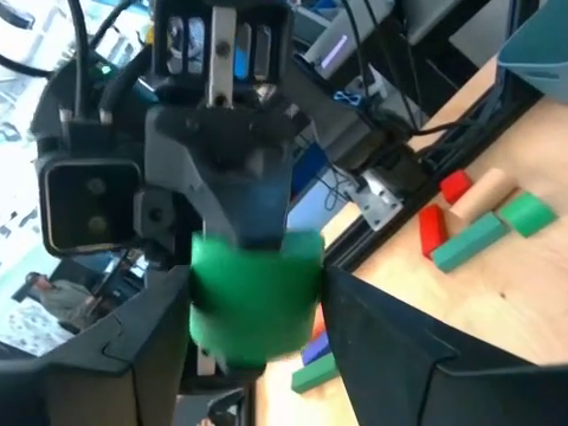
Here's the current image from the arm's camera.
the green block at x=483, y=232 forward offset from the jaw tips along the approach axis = 0.248 metres.
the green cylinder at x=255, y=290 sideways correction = 0.003 metres left.
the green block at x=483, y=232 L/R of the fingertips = Right.
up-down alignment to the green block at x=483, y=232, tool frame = 0.086 metres down.
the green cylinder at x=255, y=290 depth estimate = 0.097 metres.
